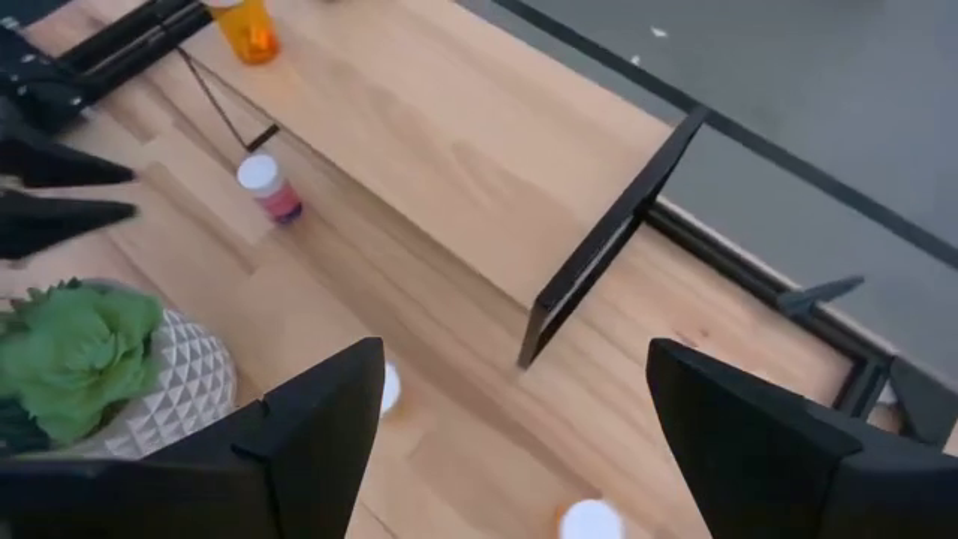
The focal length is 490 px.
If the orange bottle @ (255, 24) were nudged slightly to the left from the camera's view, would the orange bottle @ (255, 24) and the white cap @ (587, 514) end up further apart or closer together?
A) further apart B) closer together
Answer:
A)
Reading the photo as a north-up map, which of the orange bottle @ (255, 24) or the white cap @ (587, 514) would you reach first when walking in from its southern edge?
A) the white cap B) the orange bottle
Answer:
A)
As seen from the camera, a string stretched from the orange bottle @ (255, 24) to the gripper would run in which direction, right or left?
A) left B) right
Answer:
B)
